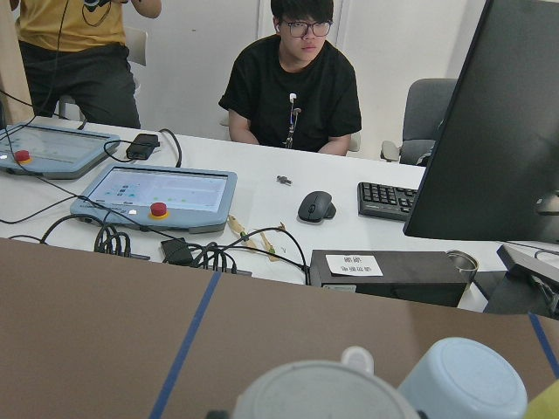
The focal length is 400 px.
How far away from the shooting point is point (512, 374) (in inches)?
9.29

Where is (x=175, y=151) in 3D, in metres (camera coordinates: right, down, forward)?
(-0.283, -0.152, 1.083)

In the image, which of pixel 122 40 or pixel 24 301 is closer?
pixel 24 301

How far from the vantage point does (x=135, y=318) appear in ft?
1.478

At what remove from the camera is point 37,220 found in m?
0.767

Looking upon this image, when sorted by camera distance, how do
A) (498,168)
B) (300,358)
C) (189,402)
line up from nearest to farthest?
(189,402)
(300,358)
(498,168)

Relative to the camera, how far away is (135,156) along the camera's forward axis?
40.03 inches

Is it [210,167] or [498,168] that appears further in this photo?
[210,167]

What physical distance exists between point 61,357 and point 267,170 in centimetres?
70.3

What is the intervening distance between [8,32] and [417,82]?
1.379 m

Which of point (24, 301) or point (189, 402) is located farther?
point (24, 301)

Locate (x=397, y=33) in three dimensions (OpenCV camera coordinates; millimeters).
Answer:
(610, -908, 2098)

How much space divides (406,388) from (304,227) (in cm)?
57.6

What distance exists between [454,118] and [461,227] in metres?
0.176

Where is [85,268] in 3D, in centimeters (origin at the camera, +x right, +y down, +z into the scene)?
(-24.7, 7.6, 51.1)

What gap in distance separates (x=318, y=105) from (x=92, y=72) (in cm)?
81.9

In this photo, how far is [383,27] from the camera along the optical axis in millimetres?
2091

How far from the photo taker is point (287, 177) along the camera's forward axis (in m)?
1.008

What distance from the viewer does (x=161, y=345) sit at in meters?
0.423

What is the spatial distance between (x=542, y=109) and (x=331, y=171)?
0.607 metres

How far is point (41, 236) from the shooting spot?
28.72 inches

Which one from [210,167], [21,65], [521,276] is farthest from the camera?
[21,65]

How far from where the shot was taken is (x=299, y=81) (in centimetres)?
144.9
